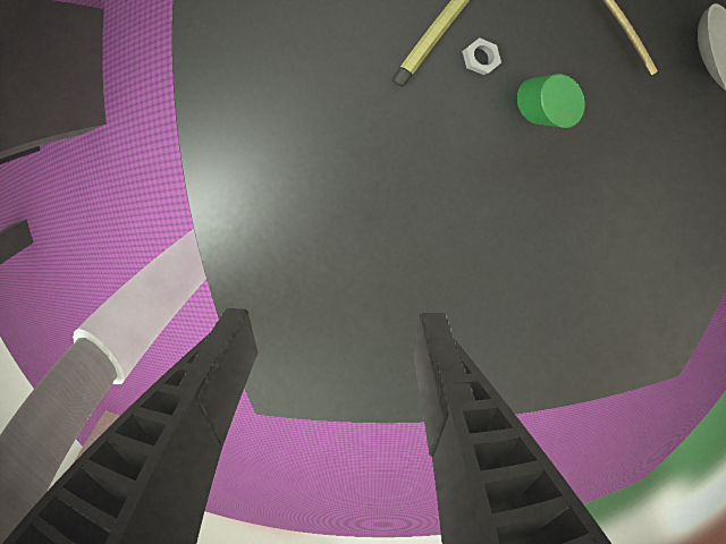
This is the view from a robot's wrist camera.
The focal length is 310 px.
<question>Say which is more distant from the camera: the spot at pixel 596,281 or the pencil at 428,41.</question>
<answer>spot at pixel 596,281</answer>
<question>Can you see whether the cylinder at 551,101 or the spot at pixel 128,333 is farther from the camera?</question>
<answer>spot at pixel 128,333</answer>
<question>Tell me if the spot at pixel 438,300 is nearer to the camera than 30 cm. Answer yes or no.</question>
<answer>Yes</answer>
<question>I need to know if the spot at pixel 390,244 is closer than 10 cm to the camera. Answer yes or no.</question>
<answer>No</answer>
